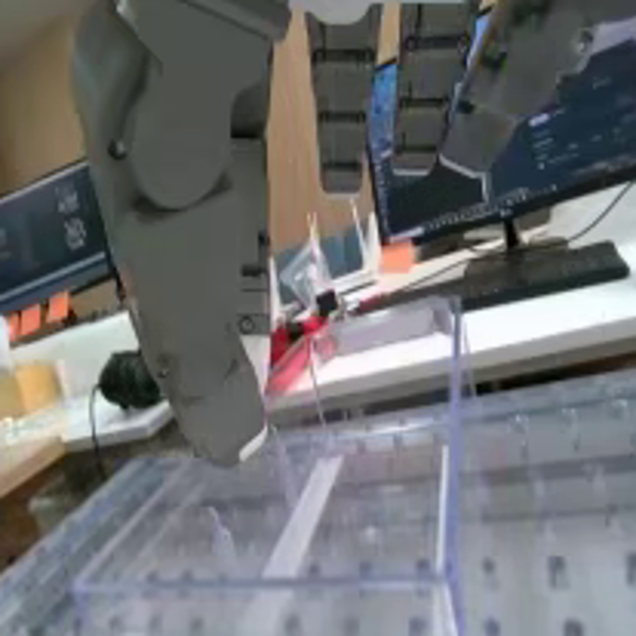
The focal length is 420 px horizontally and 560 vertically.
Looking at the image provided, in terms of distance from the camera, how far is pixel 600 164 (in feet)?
2.473

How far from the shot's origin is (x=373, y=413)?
0.928ft

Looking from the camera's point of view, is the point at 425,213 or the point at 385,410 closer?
the point at 385,410

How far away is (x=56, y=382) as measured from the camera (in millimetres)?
1206

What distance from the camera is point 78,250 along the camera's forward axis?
141.8 centimetres

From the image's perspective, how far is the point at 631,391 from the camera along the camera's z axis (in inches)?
9.19

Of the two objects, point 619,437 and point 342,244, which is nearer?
point 619,437

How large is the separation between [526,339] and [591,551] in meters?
0.403

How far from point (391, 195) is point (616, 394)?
744 mm

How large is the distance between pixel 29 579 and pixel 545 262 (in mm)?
767

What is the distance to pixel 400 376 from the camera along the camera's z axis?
269 millimetres

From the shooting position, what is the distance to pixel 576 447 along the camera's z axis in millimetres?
208

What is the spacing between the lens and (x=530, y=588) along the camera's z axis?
149 mm

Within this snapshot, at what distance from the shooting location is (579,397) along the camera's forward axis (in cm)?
24.4

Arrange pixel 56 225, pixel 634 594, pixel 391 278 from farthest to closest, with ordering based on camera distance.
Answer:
pixel 56 225
pixel 391 278
pixel 634 594

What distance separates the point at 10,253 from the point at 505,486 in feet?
5.672

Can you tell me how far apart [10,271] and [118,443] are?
97.8cm

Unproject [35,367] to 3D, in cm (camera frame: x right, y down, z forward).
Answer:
(-79.9, 10.5, 117.6)

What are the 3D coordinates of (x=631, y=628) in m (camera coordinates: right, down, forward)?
(0.094, 0.070, 0.127)

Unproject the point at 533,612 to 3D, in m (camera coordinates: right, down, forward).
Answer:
(0.072, 0.074, 0.141)

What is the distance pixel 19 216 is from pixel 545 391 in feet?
5.543

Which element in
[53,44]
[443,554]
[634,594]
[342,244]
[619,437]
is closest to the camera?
[443,554]

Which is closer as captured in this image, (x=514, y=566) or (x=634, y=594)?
(x=634, y=594)
